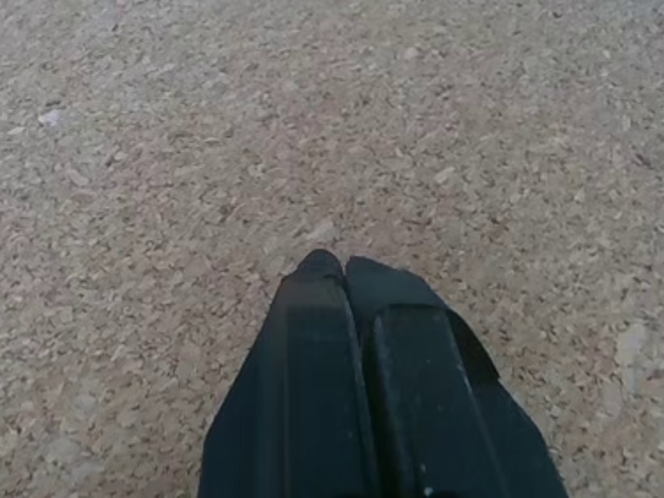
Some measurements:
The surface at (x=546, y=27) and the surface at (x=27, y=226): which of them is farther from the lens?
surface at (x=546, y=27)
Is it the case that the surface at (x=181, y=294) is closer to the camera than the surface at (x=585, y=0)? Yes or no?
yes
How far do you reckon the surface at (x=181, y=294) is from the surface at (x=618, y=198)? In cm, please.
7.7
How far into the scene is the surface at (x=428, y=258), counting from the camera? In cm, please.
11.7
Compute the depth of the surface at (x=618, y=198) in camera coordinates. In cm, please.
12.6
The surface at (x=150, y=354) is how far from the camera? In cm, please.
10.4
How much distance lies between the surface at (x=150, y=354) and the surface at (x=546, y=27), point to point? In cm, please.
11.2
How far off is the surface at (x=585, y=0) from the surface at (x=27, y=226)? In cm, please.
13.2
